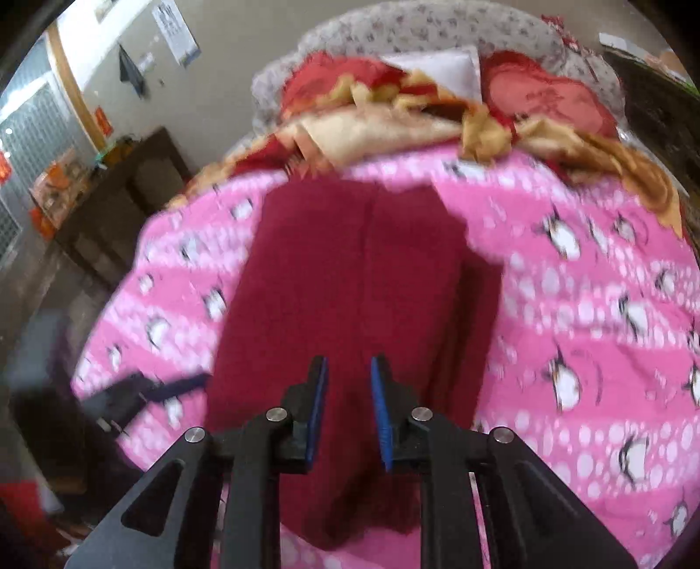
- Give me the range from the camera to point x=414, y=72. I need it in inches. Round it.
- 14 inches.
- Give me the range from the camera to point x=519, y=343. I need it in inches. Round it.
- 7 inches.
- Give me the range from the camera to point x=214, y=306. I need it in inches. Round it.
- 12 inches.
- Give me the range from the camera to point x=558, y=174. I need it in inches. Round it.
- 11 inches.
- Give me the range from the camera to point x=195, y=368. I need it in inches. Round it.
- 10 inches.
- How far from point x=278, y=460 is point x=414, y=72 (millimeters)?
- 550 millimeters.
